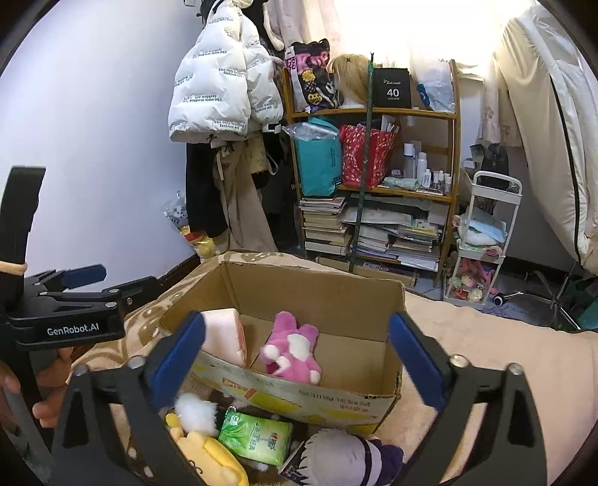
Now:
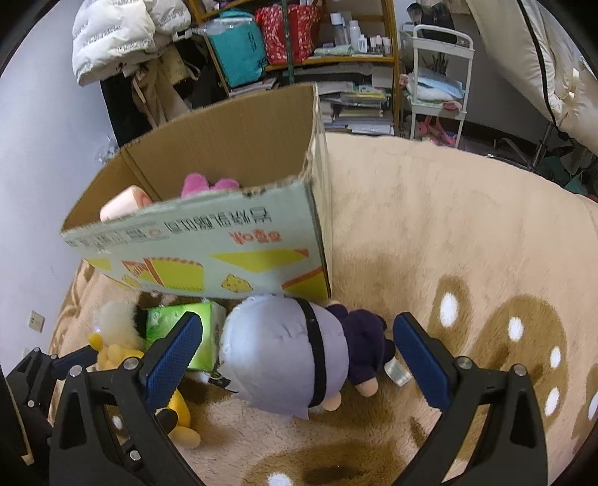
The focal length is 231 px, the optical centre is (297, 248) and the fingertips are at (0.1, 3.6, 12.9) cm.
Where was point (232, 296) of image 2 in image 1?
[304, 421]
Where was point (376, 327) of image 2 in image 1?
[399, 458]
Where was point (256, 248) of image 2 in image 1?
[349, 411]
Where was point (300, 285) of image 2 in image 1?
[358, 427]
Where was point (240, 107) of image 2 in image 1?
[342, 281]
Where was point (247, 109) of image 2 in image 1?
[347, 285]
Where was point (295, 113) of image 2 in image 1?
[385, 302]
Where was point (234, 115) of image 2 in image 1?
[335, 285]
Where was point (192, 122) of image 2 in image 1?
[297, 275]
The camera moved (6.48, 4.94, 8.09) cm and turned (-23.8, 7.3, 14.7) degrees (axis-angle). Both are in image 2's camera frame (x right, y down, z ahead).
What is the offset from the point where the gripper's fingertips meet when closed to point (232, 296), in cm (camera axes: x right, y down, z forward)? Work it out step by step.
Same point in image 1: (304, 421)
Lens distortion: too large to triangulate
Depth ≈ 17.8 cm
Right of the camera ≈ -5.3 cm
Down from the camera ≈ 3.9 cm
From the fingertips = (right, down, depth) − fingertips = (-5.3, 3.9, 17.8) − (0.1, 3.6, 12.9) = (-5.4, 0.3, 4.9) cm
Between the fingers? no
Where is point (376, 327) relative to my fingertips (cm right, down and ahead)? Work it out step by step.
Same point in image 1: (399, 458)
Lens distortion: too large to triangulate
Depth ≈ 12.6 cm
Right of the camera ≈ 4.6 cm
Down from the camera ≈ 4.7 cm
From the fingertips = (right, down, depth) − fingertips = (4.6, 4.7, 12.6) − (0.1, 3.6, 12.9) = (4.5, 1.1, -0.3) cm
Between the fingers? maybe
